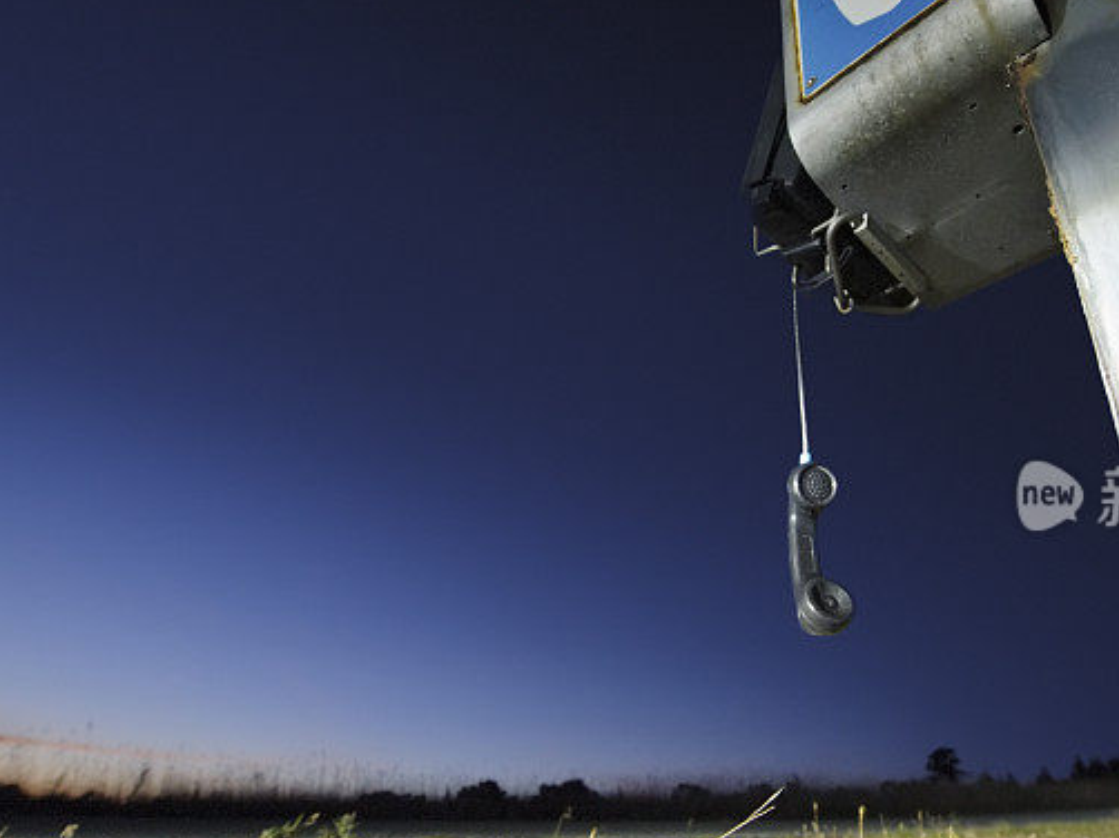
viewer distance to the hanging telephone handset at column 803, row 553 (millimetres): 1031
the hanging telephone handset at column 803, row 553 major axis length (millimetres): 205
